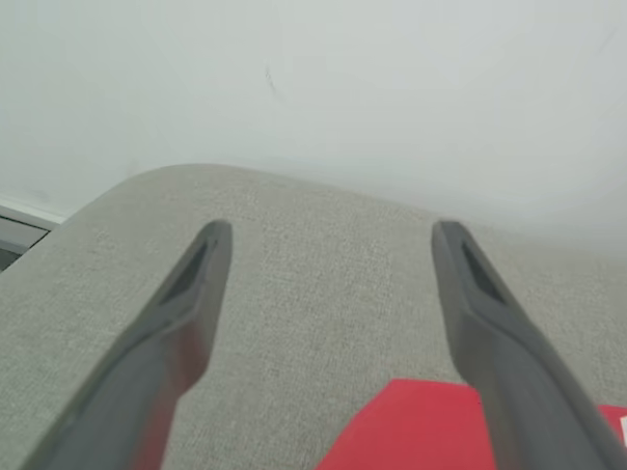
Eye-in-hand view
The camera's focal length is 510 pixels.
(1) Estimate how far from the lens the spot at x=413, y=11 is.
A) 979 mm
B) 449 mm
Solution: B) 449 mm
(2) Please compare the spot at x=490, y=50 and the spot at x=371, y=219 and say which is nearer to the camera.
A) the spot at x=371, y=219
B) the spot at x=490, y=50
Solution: A) the spot at x=371, y=219
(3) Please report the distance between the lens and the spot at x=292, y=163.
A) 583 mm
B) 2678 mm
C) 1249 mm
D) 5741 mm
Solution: A) 583 mm
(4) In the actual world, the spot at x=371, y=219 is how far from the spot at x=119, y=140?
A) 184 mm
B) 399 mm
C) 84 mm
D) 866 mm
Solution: B) 399 mm
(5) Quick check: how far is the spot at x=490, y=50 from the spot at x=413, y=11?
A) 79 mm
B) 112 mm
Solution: A) 79 mm
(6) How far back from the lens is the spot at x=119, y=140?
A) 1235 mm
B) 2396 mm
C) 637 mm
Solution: C) 637 mm
